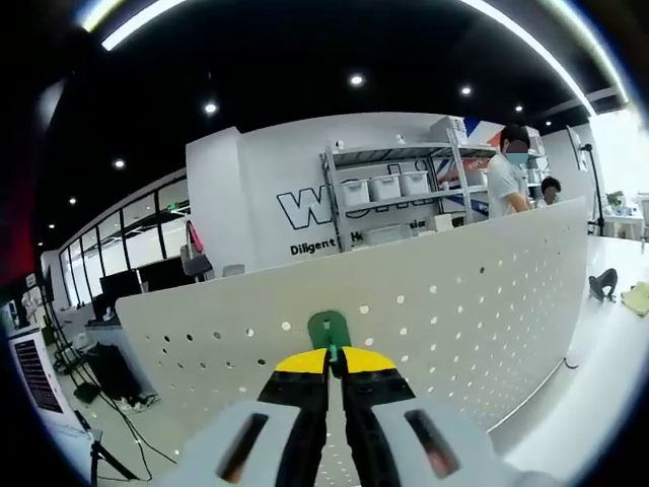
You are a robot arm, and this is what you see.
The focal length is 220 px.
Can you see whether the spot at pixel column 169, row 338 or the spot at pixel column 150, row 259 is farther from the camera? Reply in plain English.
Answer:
The spot at pixel column 150, row 259 sits farther back.
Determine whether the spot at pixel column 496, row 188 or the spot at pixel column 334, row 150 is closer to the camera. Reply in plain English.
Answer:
The spot at pixel column 496, row 188.
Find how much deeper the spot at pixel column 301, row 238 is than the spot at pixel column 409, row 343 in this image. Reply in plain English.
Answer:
Around 2.40m deeper.
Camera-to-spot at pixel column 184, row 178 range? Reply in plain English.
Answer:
2.73m, roughly.
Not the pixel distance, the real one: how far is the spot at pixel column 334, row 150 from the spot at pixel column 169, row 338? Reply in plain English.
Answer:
Around 2.02m.
